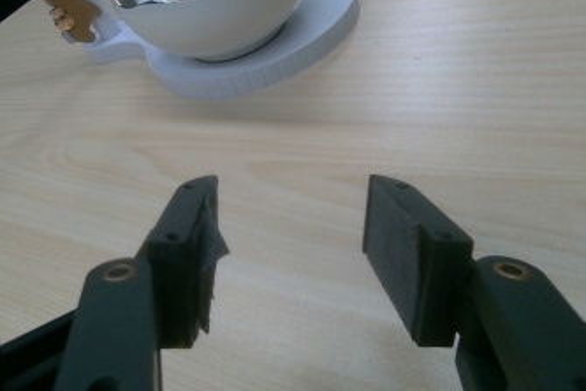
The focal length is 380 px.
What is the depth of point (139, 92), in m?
0.294
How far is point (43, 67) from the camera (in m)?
0.392
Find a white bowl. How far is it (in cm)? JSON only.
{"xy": [210, 25], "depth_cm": 21.1}
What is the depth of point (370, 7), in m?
0.268
